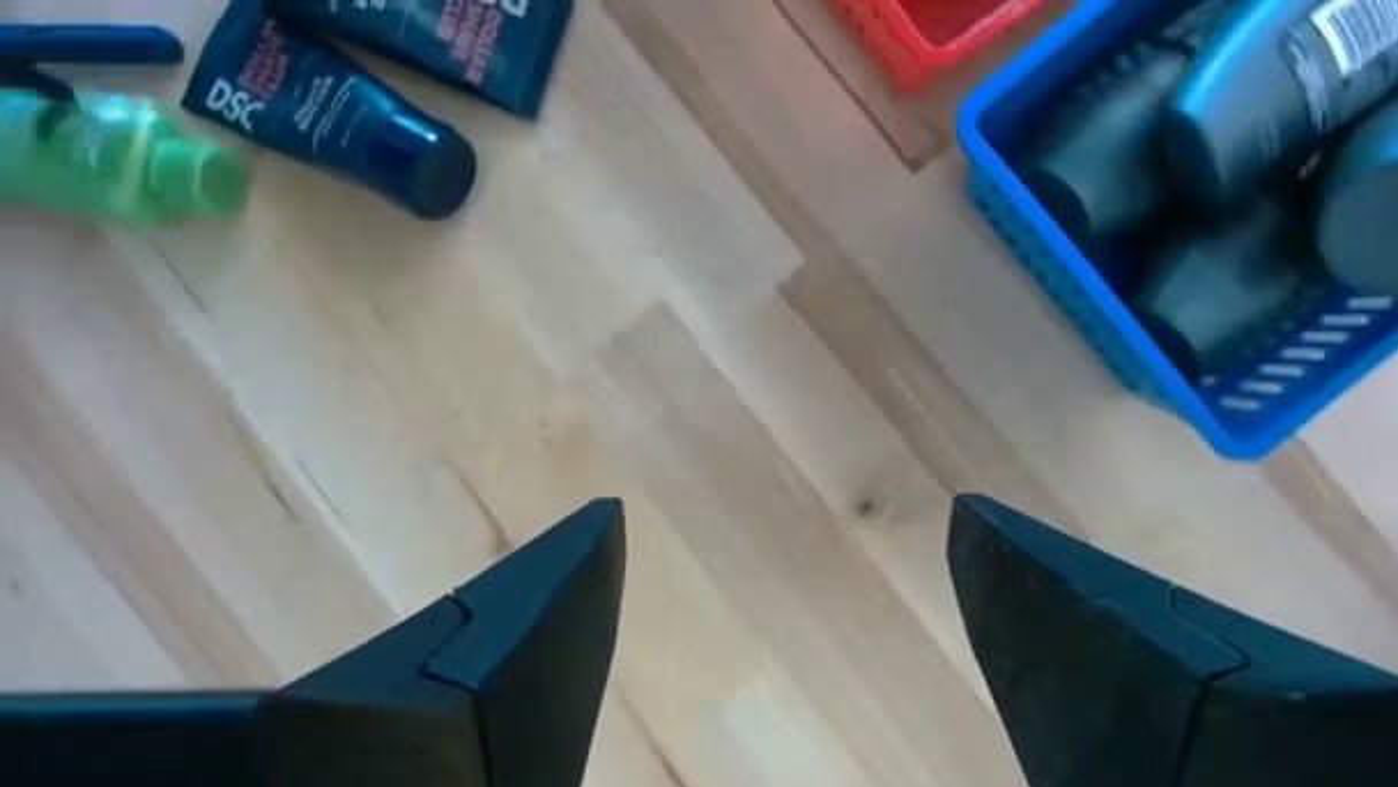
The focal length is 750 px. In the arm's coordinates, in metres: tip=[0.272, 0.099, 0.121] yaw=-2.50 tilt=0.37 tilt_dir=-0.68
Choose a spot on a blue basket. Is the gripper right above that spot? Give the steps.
Blue basket: pixel (1254, 403)
Where the gripper would land: (805, 473)
Error right in the picture ≈ 0.116 m
Error up in the picture ≈ 0.022 m
Picture right, in the arm's axes = (cos(yaw), sin(yaw)) = (cos(-2.50), sin(-2.50)) = (-0.801, -0.598)
Picture up, in the arm's axes = (-sin(yaw), cos(yaw)) = (0.598, -0.801)
Move = error right · picture right + error up · picture up = 0.116 · (-0.801, -0.598) + 0.022 · (0.598, -0.801) = (-0.080, -0.087) m
Target = tip + move = (0.272, 0.099) + (-0.080, -0.087) = (0.192, 0.012) m
Length of the move = √((-0.080)² + (-0.087)²) = 0.118 m
Lined up (within 0.02 m)? 0.118 ≥ 0.02, so no
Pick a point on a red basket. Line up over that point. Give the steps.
Red basket: pixel (923, 47)
Where the gripper would land: (805, 473)
Error right in the picture ≈ 0.028 m
Error up in the picture ≈ 0.109 m
Picture right, in the arm's axes = (cos(yaw), sin(yaw)) = (cos(-2.50), sin(-2.50)) = (-0.801, -0.598)
Picture up, in the arm's axes = (-sin(yaw), cos(yaw)) = (0.598, -0.801)
Move = error right · picture right + error up · picture up = 0.028 · (-0.801, -0.598) + 0.109 · (0.598, -0.801) = (0.043, -0.104) m
Target = tip + move = (0.272, 0.099) + (0.043, -0.104) = (0.315, -0.005) m
Length of the move = √(0.043² + (-0.104)²) = 0.113 m
Lined up already (within 0.02 m)? 0.113 ≥ 0.02, so no
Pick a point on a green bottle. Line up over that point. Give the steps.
Green bottle: pixel (100, 159)
Where the gripper would land: (805, 473)
Error right in the picture ≈ -0.212 m
Error up in the picture ≈ 0.094 m
Picture right, in the arm's axes = (cos(yaw), sin(yaw)) = (cos(-2.50), sin(-2.50)) = (-0.801, -0.598)
Picture up, in the arm's axes = (-sin(yaw), cos(yaw)) = (0.598, -0.801)
Move = error right · picture right + error up · picture up = -0.212 · (-0.801, -0.598) + 0.094 · (0.598, -0.801) = (0.226, 0.051) m
Target = tip + move = (0.272, 0.099) + (0.226, 0.051) = (0.498, 0.150) m
Length of the move = √(0.226² + 0.051²) = 0.232 m
Lined up already (within 0.02 m)? 0.232 ≥ 0.02, so no
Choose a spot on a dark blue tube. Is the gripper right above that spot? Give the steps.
Dark blue tube: pixel (283, 90)
Where the gripper would land: (805, 473)
Error right in the picture ≈ -0.164 m
Error up in the picture ≈ 0.119 m
Picture right, in the arm's axes = (cos(yaw), sin(yaw)) = (cos(-2.50), sin(-2.50)) = (-0.801, -0.598)
Picture up, in the arm's axes = (-sin(yaw), cos(yaw)) = (0.598, -0.801)
Move = error right · picture right + error up · picture up = -0.164 · (-0.801, -0.598) + 0.119 · (0.598, -0.801) = (0.203, 0.003) m
Target = tip + move = (0.272, 0.099) + (0.203, 0.003) = (0.475, 0.102) m
Length of the move = √(0.203² + 0.003²) = 0.203 m
Lined up (within 0.02 m)? 0.203 ≥ 0.02, so no
